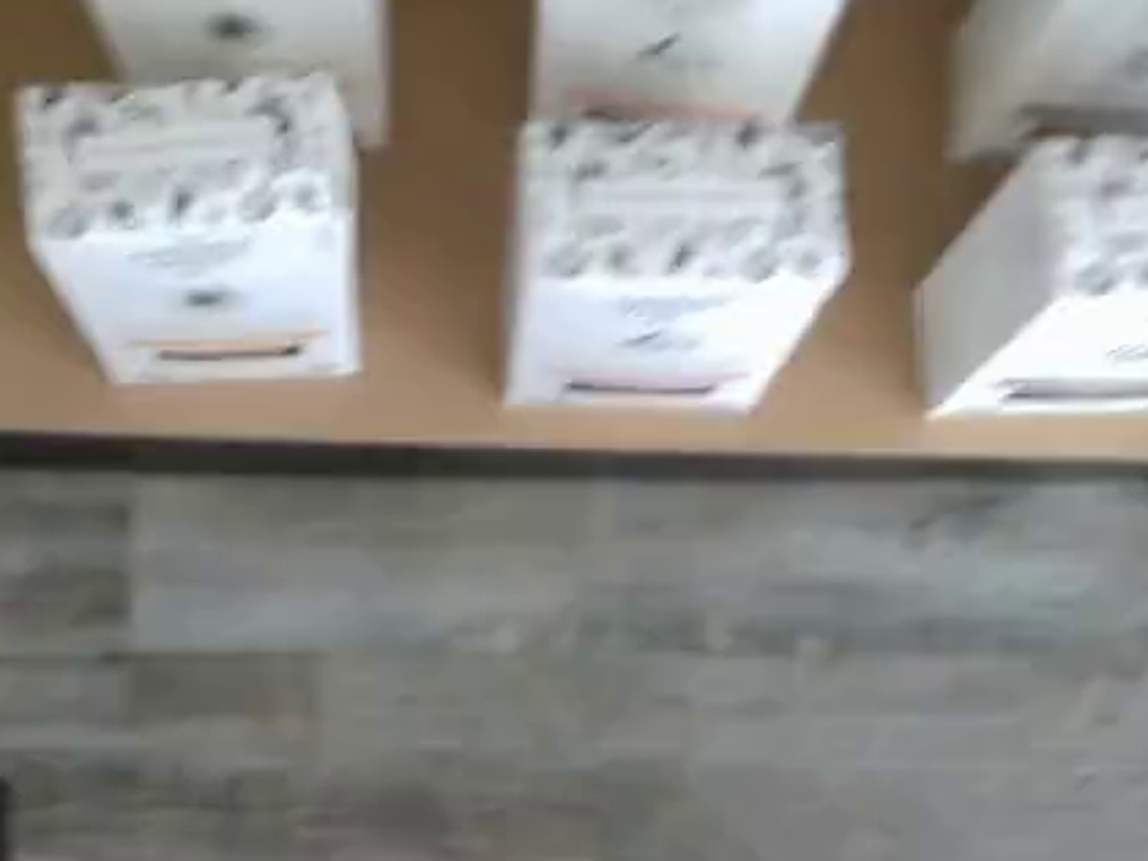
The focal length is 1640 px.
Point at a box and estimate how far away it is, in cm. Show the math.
Location: (189, 209)
Edges: (30, 238), (355, 224)
Size in the image = sqrt((355 - 30)^2 + (238 - 224)^2) = 325 px
Real size: about 12.5 cm
Depth = focal length * real size / size in the image = 1640 * 12.5 / 325 = 63.1 cm
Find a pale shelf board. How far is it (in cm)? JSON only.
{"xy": [1, 364], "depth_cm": 81.6}
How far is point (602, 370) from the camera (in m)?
0.742
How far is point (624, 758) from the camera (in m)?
0.854
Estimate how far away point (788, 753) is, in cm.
85.4
